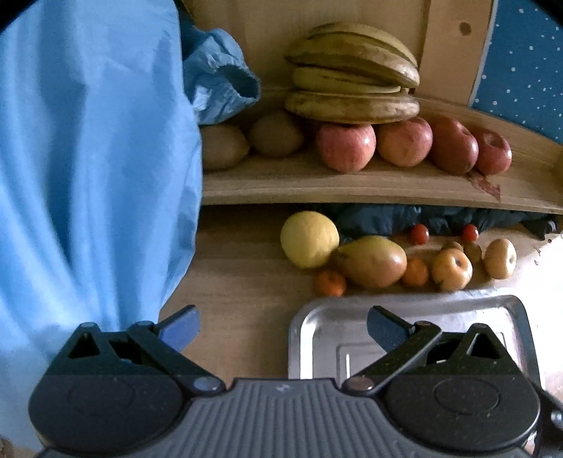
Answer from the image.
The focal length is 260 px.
pixel x=254, y=177 depth estimate (cm): 29.1
Euclidean pixel x=237, y=373–pixel x=343, y=52 (cm): 34.9
measured depth of pixel x=340, y=333 (cm): 24.7
real distance pixel x=150, y=350 to pixel x=340, y=333 (cm): 20.9
pixel x=179, y=374 range from camera (cm): 6.3
pixel x=237, y=373 z distance from camera (cm): 22.3
pixel x=295, y=37 distance from viewpoint (cm): 24.1
